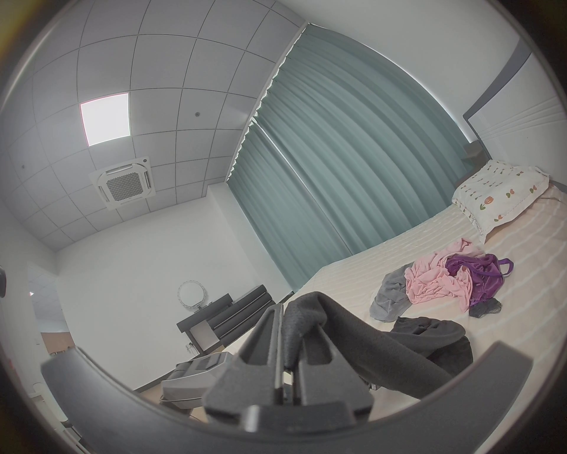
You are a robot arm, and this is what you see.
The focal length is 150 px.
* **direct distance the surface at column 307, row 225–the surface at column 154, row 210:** 3.03m
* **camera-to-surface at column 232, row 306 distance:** 2.33m
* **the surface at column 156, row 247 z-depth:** 2.36m
